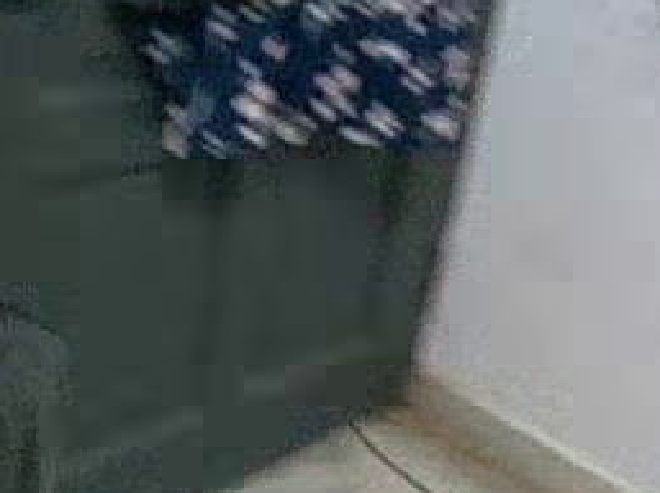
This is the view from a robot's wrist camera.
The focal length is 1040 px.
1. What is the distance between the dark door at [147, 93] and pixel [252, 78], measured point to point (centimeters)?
10.3 cm.
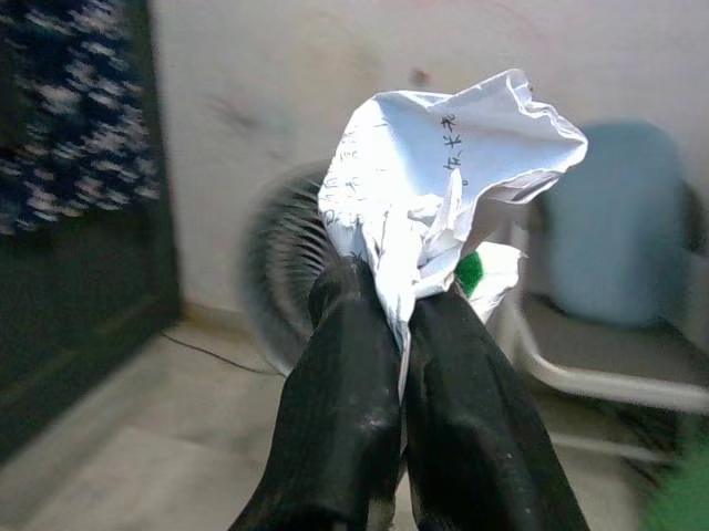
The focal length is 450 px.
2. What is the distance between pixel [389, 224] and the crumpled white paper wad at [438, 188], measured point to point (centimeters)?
2.0 cm.
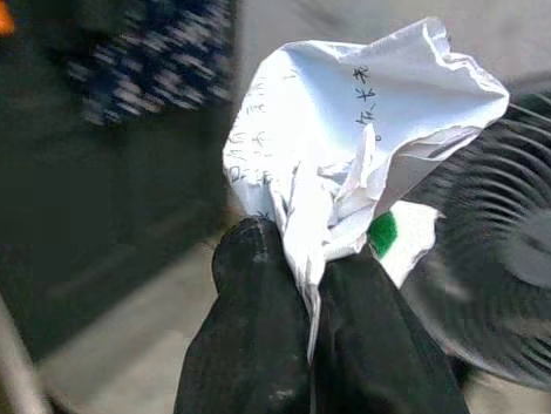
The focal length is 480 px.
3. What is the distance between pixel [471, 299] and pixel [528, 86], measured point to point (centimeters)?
18.5 cm.
